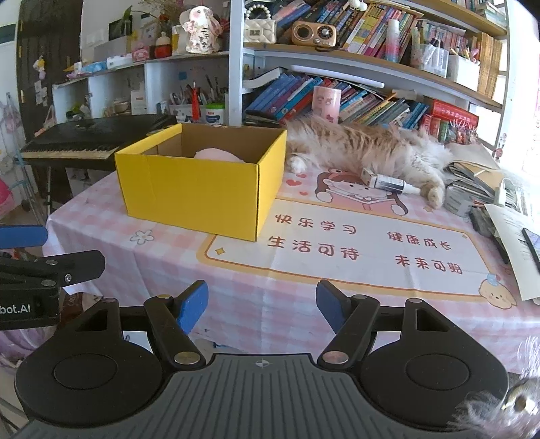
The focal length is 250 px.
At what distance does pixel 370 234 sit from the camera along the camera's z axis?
38.9 cm

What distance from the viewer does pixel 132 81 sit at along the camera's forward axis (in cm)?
106.3

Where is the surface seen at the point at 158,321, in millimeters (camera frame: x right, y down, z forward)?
(-33, 31, 72)

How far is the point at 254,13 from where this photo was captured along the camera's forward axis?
601 millimetres

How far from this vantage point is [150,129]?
76.3 centimetres

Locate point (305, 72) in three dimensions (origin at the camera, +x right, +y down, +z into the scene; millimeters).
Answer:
(143, -485, 694)

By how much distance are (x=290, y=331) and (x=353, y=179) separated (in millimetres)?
403

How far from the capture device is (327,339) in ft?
1.029

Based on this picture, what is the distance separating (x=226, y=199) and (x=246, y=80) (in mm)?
594

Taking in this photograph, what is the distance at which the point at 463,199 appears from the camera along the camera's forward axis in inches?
18.27

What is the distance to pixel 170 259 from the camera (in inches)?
12.66

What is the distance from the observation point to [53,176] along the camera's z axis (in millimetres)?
1083

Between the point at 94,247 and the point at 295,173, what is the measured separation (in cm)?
45.2

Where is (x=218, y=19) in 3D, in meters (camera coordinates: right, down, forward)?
(-0.149, -0.729, 0.667)

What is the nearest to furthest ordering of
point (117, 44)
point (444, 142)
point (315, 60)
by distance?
1. point (444, 142)
2. point (315, 60)
3. point (117, 44)

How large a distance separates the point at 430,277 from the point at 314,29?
722 mm

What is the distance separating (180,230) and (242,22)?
2.207 feet

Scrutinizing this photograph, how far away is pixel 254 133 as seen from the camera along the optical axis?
47.6cm

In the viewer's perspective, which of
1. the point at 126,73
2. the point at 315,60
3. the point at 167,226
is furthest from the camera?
the point at 126,73

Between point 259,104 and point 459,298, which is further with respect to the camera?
point 259,104

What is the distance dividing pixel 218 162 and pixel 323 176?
0.342 meters

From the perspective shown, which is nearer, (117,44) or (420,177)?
(420,177)
